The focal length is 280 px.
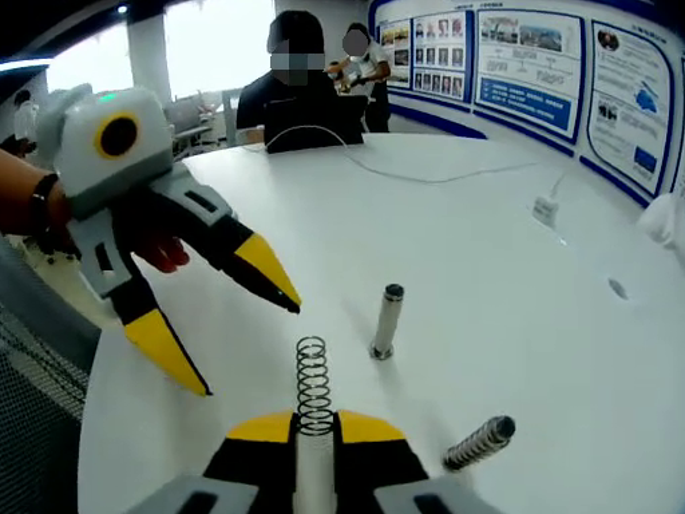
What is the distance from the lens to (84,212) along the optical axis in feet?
0.350

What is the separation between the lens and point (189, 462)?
0.112m

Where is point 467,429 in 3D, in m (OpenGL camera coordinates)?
(0.081, -0.103, -0.139)

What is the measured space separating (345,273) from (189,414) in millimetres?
173

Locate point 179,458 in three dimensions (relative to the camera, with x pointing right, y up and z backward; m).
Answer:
(-0.093, -0.116, -0.112)

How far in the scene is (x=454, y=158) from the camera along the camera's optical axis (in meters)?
0.597

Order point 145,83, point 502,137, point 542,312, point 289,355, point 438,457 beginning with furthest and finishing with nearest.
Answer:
point 145,83
point 502,137
point 542,312
point 289,355
point 438,457

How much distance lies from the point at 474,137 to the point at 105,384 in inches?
124.71

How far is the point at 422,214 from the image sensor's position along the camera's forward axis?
1.158 ft

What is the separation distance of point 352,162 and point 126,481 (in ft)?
1.805

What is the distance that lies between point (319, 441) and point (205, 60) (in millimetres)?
4780

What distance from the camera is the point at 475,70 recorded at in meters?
2.125

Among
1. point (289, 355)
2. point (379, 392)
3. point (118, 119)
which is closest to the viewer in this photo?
point (118, 119)

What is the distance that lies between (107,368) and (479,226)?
42.8cm

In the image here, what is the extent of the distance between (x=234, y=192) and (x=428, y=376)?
14.77 inches

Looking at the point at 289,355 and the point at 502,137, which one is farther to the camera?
the point at 502,137

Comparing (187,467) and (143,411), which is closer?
(187,467)

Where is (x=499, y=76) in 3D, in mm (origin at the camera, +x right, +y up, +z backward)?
(1462, 1657, -1888)

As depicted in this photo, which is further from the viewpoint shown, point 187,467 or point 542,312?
point 542,312

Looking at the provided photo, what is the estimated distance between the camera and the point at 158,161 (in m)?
0.137

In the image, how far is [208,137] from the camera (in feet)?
12.129

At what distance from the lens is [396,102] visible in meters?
3.721

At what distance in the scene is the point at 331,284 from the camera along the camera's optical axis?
24.2 centimetres
